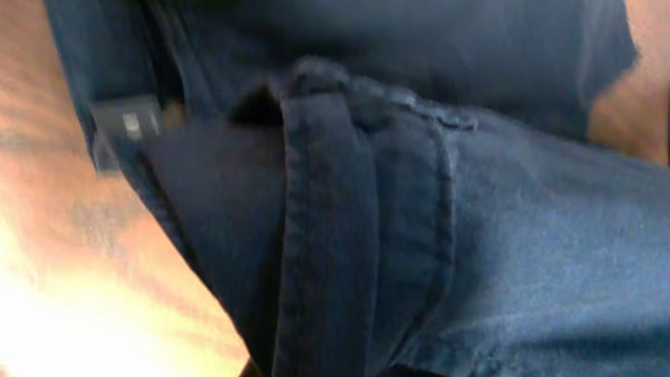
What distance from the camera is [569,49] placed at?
42.2 cm

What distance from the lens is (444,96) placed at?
1.113 ft

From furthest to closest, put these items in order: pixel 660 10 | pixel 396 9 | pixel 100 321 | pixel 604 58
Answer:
pixel 660 10
pixel 604 58
pixel 396 9
pixel 100 321

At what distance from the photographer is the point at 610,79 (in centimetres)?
46.2

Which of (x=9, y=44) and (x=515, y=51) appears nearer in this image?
(x=9, y=44)

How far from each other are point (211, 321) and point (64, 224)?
3.73 inches

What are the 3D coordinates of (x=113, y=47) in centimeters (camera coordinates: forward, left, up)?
(21.3, 10.6, 6.8)

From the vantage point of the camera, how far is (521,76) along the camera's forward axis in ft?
1.274

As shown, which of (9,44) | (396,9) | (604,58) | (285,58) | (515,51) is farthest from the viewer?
(604,58)

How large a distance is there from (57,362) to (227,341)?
0.290ft

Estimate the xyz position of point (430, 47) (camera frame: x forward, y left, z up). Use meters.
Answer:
(0.330, -0.065, 0.098)

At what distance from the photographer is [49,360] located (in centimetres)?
20.5

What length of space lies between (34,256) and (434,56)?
27.7cm

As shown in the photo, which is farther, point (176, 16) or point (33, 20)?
point (176, 16)

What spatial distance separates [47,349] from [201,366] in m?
0.081

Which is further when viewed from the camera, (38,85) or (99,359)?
(99,359)

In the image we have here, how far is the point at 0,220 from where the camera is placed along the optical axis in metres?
0.191

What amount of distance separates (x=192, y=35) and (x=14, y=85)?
0.285ft

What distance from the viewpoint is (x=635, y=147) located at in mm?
502

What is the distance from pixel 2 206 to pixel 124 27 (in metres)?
0.101

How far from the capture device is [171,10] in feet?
0.748

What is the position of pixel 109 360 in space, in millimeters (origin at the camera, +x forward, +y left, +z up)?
(221, 116, -88)

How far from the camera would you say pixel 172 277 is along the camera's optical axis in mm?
237
